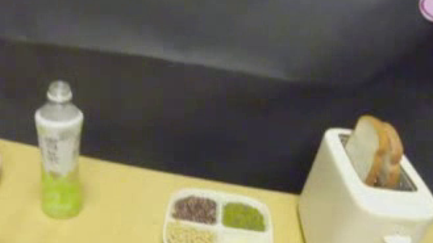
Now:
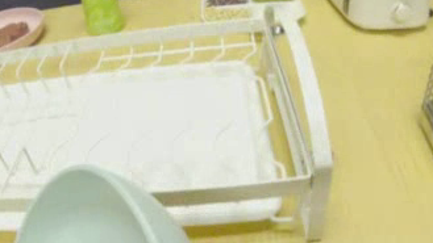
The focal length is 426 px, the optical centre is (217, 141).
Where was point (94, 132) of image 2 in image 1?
out of view
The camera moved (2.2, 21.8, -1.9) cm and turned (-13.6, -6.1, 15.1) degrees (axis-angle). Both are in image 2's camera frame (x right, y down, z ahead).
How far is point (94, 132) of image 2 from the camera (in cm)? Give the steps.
Same point in image 1: out of view, so can't triangulate
Depth by eye ≈ 41.9 cm
